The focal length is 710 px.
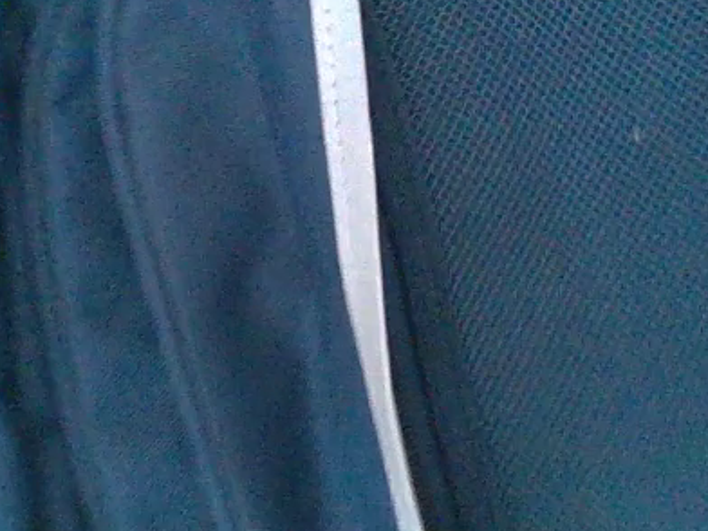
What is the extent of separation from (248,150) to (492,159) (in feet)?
0.17

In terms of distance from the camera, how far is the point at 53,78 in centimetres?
16.0

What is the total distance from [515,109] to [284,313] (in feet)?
0.21

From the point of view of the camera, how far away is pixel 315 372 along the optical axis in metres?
0.14

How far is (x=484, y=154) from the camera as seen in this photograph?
0.15m

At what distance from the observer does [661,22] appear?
0.489 ft

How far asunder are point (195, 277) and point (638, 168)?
9.3 centimetres

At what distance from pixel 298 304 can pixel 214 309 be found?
1.8cm

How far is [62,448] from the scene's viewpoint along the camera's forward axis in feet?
0.50

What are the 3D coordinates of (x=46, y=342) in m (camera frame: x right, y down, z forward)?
(-0.069, 0.017, 0.154)

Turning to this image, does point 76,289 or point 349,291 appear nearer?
point 349,291

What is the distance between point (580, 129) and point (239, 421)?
9.2 cm

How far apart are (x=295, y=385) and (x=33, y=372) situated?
0.06 metres

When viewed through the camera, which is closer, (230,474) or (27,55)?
(230,474)

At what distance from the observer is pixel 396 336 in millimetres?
144

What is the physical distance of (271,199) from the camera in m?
0.15

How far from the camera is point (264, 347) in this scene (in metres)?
0.15

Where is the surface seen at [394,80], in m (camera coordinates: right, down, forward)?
(0.008, -0.039, 0.153)

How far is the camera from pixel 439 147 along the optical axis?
0.494ft

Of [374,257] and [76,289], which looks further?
[76,289]

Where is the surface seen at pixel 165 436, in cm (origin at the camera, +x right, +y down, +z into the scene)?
(-4.2, 3.8, 15.1)
